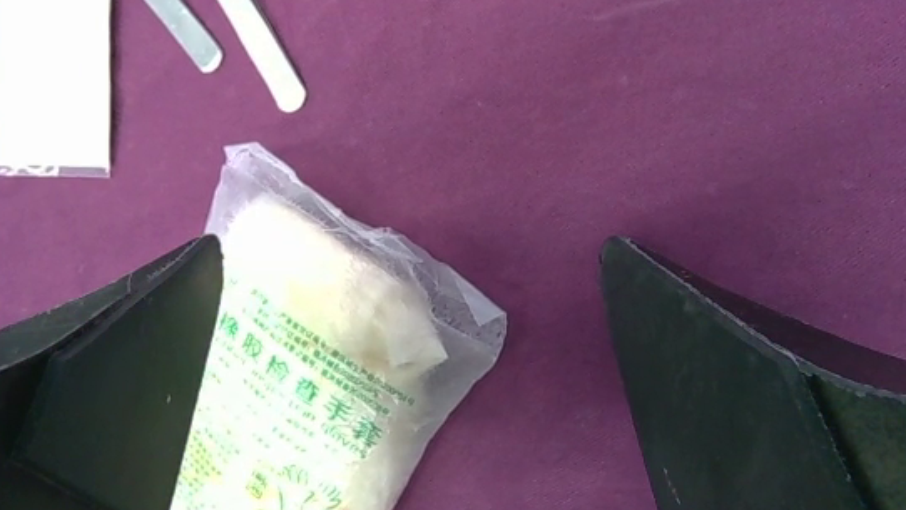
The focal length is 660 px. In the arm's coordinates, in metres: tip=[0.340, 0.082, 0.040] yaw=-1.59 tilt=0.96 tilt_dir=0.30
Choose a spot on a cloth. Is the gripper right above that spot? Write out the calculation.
Cloth: pixel (582, 4)
Where the gripper would land: (450, 243)
Error right in the picture: about 0.035 m
Error up in the picture: about 0.059 m
Picture right, in the arm's axes = (cos(yaw), sin(yaw)) = (cos(-1.59), sin(-1.59)) = (-0.019, -1.000)
Picture up, in the arm's axes = (-sin(yaw), cos(yaw)) = (1.000, -0.019)
Move = error right * picture right + error up * picture up = 0.035 * (-0.019, -1.000) + 0.059 * (1.000, -0.019) = (0.058, -0.036) m
Target = tip + move = (0.340, 0.082) + (0.058, -0.036) = (0.398, 0.046) m
Length of the move = sqrt(0.058^2 + (-0.036)^2) = 0.068 m
Lined up (within 0.02 m)? 0.068 >= 0.02, so no
